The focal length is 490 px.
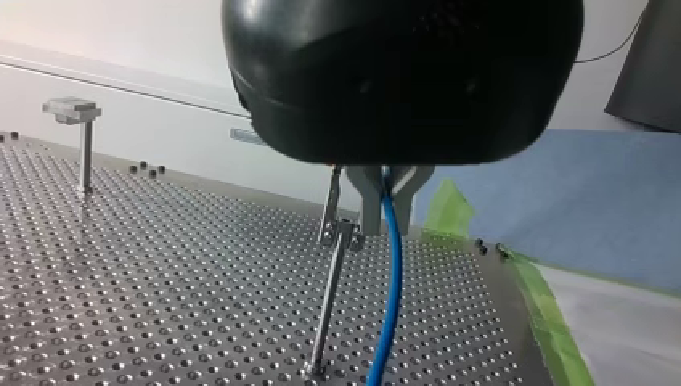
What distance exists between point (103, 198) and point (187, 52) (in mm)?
924

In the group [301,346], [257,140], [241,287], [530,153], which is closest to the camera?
[301,346]

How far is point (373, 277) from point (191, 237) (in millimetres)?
211

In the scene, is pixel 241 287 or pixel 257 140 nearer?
pixel 241 287

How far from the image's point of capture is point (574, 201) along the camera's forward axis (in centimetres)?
97.0

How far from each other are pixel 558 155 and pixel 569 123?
275 mm

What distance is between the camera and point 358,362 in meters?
0.40

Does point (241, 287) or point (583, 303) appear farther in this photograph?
point (583, 303)

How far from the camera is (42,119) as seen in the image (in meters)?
1.25

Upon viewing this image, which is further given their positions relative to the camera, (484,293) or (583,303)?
(583,303)

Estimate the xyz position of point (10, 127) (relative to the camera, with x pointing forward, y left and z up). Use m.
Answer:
(1.266, 0.870, 0.208)

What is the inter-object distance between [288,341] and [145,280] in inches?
5.88

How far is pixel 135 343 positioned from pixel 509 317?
37.0 centimetres

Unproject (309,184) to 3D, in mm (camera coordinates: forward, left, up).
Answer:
(1214, 92, 60)

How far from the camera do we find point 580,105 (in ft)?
4.19

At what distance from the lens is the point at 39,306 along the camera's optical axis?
0.38 meters

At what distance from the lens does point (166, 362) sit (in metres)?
0.35

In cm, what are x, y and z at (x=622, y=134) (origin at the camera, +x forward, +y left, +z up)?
(110.9, -62.5, 16.7)

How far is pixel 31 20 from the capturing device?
55.49 inches

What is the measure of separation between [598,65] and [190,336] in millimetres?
1239

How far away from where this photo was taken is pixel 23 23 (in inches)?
55.63

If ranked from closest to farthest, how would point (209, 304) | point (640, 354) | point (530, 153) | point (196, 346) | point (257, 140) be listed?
point (196, 346)
point (209, 304)
point (640, 354)
point (530, 153)
point (257, 140)

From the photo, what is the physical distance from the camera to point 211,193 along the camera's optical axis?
0.70m
